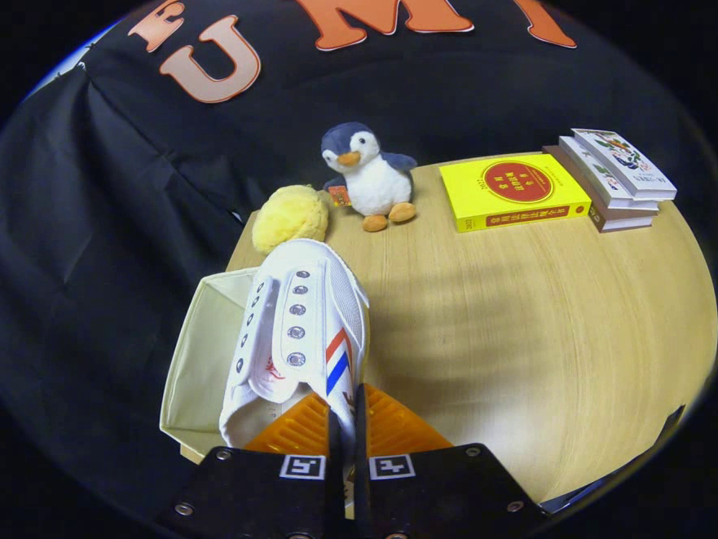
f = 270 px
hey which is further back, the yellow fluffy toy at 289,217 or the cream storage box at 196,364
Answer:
the yellow fluffy toy
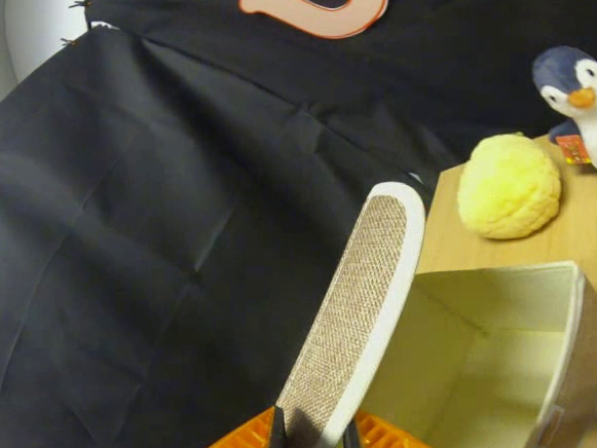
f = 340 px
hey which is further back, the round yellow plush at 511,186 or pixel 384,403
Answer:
the round yellow plush at 511,186
